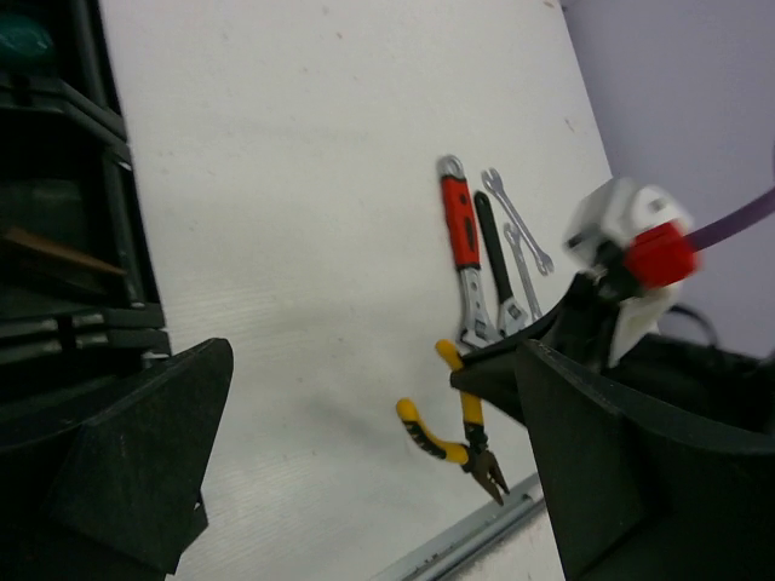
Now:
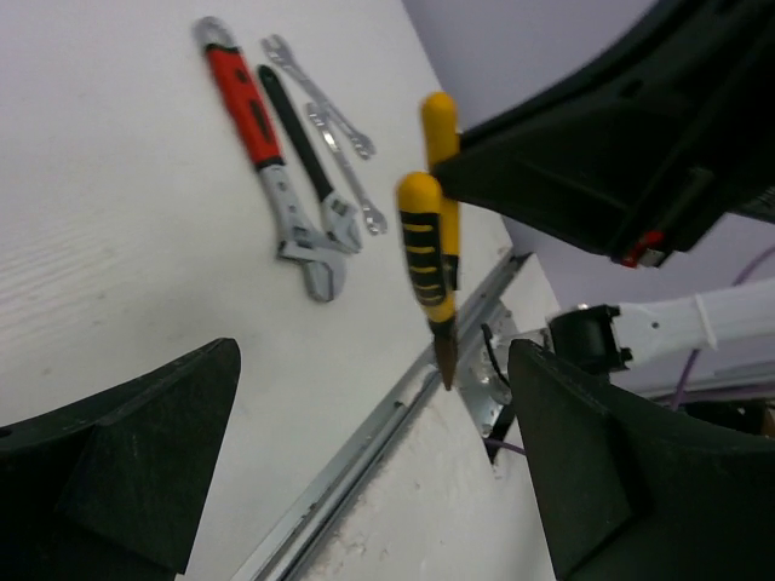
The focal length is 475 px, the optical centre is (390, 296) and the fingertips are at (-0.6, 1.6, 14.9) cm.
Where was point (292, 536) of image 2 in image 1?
[415, 573]
